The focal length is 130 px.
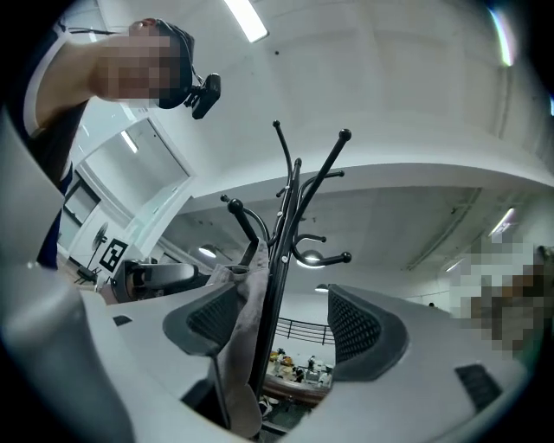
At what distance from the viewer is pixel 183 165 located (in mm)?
1329

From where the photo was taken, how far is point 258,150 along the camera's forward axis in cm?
181.4

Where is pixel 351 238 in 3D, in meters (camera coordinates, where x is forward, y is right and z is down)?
(3.438, 2.151, 0.496)

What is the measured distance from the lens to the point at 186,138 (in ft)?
4.329

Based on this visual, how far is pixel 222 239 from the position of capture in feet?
13.895

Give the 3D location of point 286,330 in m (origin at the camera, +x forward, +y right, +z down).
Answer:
(4.454, 0.414, 4.539)

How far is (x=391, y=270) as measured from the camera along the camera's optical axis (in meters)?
3.879

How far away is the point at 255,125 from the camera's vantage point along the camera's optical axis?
1.602m

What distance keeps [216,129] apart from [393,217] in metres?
4.145

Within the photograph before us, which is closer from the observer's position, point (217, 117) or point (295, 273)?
point (217, 117)

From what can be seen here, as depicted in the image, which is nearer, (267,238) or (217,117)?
(267,238)

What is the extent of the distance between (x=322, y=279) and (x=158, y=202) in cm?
521.7

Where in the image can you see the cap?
(242, 346)

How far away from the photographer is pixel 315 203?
2764mm

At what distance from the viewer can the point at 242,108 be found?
1445 mm

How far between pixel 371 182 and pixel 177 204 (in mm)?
1891

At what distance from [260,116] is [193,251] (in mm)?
4682

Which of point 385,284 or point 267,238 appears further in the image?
point 385,284
